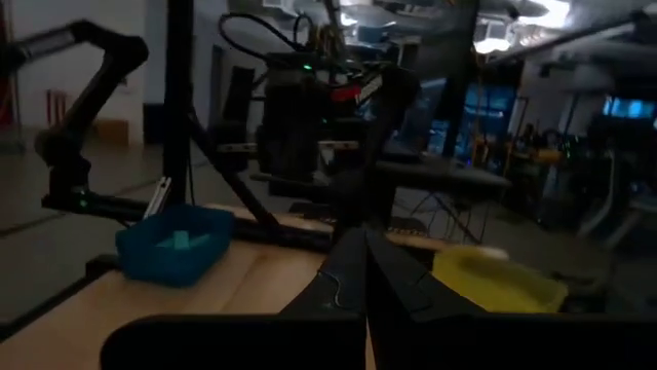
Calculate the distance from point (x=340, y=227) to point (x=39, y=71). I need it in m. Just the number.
5.87
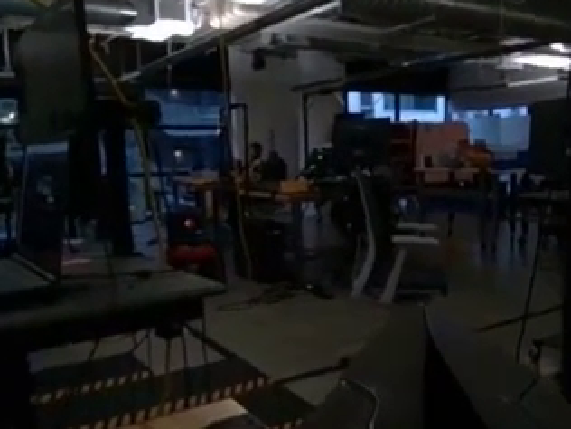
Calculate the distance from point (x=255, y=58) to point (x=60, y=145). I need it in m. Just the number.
4.97
